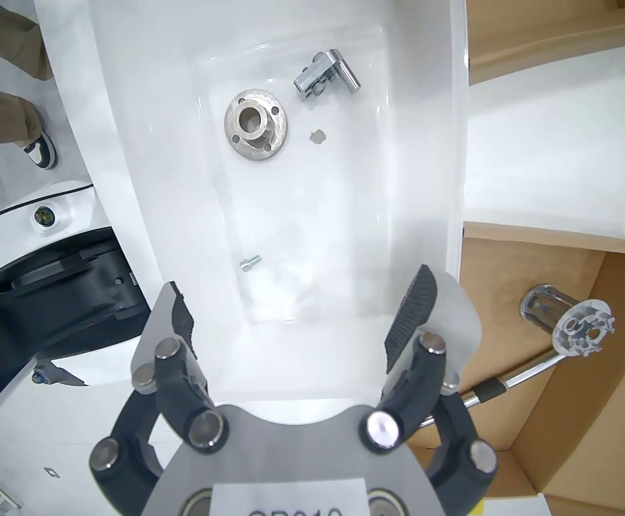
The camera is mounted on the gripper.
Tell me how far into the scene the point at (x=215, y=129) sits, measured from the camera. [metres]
0.221
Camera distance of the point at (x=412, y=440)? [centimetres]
31.9
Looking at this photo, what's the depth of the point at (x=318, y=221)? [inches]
9.4
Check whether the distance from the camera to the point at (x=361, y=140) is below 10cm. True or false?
False.
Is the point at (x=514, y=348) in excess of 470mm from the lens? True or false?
False.
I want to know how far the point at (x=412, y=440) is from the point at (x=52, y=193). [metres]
0.852
